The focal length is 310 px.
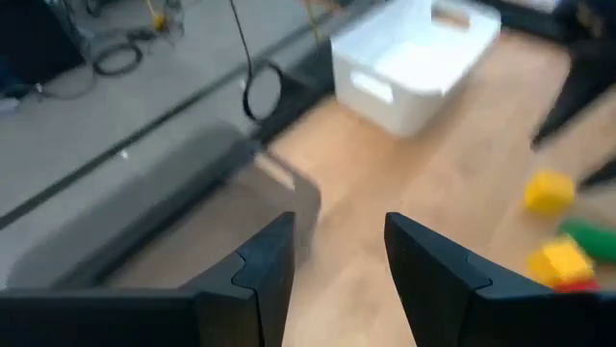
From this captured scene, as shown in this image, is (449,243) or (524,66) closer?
(449,243)

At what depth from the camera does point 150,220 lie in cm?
29.8

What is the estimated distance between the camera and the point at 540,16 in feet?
1.68

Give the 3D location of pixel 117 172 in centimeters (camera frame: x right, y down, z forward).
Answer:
(-90.2, -2.2, 144.9)

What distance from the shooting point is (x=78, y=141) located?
156.3cm

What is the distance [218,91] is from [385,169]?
5.283 feet

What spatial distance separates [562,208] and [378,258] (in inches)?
7.54

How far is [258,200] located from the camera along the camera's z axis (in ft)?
1.10

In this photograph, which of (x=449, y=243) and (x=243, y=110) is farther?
(x=243, y=110)

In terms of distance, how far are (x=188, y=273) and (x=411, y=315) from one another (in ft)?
0.84

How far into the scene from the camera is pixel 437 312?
0.231ft

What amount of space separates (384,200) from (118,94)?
6.297 ft

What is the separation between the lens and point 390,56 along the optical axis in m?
0.47

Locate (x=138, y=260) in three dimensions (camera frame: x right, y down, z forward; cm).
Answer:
(-16.5, 8.0, 29.6)

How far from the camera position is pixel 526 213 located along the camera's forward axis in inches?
12.49

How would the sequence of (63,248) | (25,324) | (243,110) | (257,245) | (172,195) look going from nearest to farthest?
(25,324)
(257,245)
(63,248)
(172,195)
(243,110)

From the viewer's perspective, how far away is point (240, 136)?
28.0 cm
